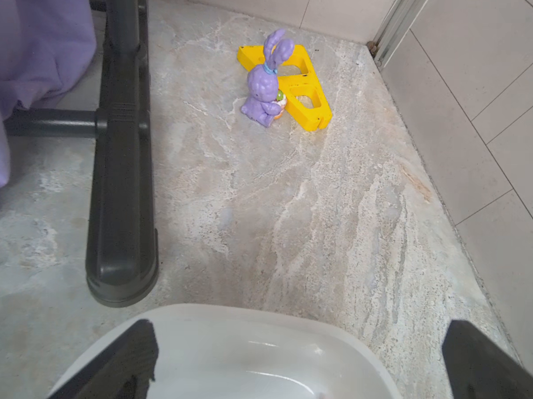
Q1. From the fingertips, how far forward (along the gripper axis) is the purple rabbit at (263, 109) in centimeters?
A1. 23.9 cm.

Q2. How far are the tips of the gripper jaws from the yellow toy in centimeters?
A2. 26.5 cm.

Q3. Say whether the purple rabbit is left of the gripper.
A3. Yes.

